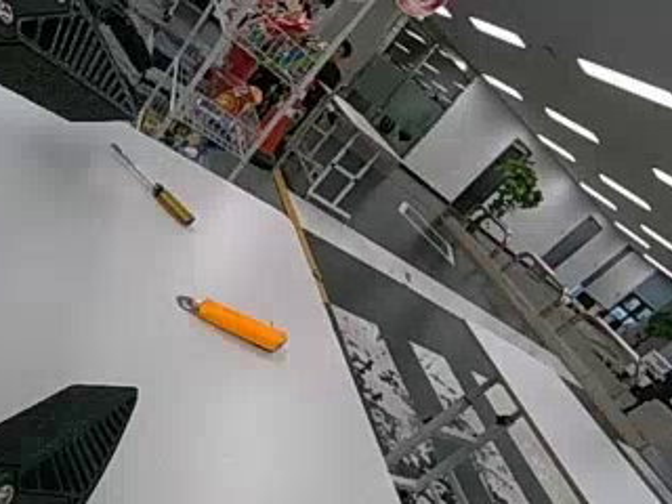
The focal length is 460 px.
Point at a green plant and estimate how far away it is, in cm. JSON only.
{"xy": [519, 194], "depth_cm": 752.1}
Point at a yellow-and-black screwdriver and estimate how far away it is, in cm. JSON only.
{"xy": [169, 202], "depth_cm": 67.4}
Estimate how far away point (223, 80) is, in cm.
160.6
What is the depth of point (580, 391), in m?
5.323
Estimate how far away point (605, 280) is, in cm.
822.6
